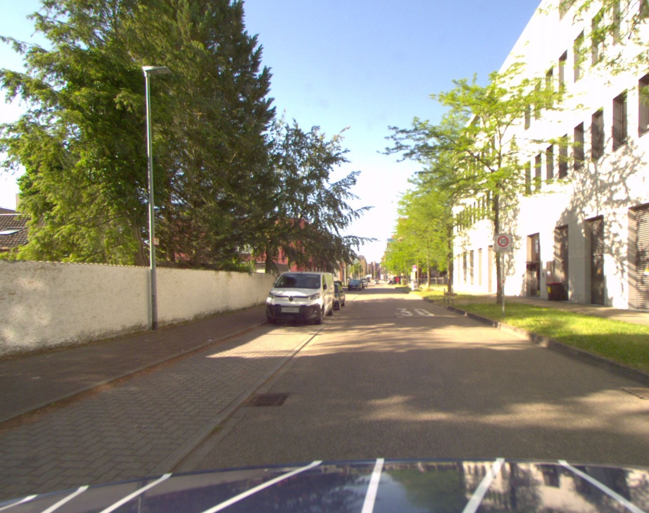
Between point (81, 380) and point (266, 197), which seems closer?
point (81, 380)

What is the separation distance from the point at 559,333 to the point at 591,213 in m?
10.8

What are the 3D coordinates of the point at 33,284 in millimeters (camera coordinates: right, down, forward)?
(-5305, 561, 7608)

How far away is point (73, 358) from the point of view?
7.73 m

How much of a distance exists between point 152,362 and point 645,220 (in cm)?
1704

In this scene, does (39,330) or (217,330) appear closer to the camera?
(39,330)

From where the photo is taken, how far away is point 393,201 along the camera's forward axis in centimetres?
4779

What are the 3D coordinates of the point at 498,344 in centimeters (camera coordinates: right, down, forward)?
(441, 219, 818)

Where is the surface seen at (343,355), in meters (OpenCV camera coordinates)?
(0.47, 2.19, 7.75)

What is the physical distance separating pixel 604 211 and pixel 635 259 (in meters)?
2.80

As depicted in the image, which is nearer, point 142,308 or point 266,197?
point 142,308

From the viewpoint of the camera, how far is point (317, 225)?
71.3ft

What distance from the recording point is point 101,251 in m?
11.6

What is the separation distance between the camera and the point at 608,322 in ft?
33.5

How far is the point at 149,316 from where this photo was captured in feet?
34.5

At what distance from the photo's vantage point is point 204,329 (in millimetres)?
11461

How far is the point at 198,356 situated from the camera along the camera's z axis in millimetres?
7943

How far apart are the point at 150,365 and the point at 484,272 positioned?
102 feet

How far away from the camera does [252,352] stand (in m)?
8.55

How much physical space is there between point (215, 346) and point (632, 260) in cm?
1573

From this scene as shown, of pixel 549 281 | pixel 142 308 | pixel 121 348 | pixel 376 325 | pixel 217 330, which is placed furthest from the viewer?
pixel 549 281

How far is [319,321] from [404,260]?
5188cm

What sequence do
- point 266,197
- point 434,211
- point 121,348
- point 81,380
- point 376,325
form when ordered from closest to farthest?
point 81,380 → point 121,348 → point 376,325 → point 266,197 → point 434,211
